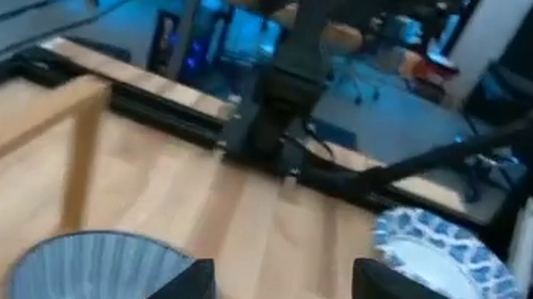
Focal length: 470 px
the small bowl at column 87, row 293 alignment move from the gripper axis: 10.8 cm to the left, 10.2 cm down
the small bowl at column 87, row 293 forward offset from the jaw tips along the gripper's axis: 16.1 cm
